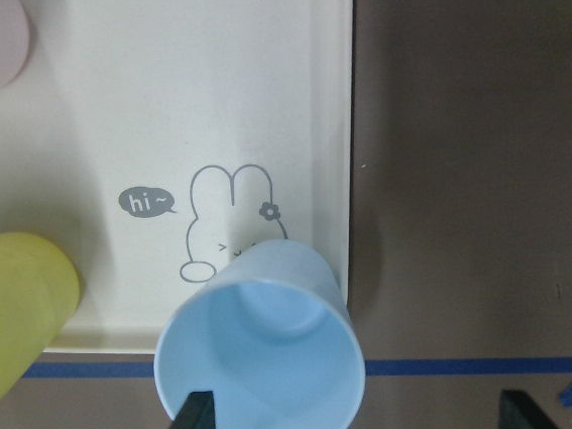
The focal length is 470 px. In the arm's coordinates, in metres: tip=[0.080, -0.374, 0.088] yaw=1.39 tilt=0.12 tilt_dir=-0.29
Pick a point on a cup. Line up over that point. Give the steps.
Cup: at (263, 336)
Where the gripper would land: (359, 381)
Offset right in the image ≈ -0.048 m
Offset up in the image ≈ -0.018 m, after correcting for the viewing angle (in raw pixels, the point is above the landing spot)
Image right, in the arm's axes = (cos(yaw), sin(yaw)) = (cos(1.39), sin(1.39)) = (0.180, 0.984)
Image up, in the arm's axes = (-sin(yaw), cos(yaw)) = (-0.984, 0.180)
Move = offset right · image right + offset up · image up = -0.048 · (0.180, 0.984) + (-0.018) · (-0.984, 0.180) = (0.009, -0.050) m
Target = tip + move = (0.080, -0.374) + (0.009, -0.050) = (0.089, -0.424) m
Distance to move = √(0.009² + (-0.050)²) = 0.051 m
Lined up already (within 0.02 m)? 0.051 ≥ 0.02, so no
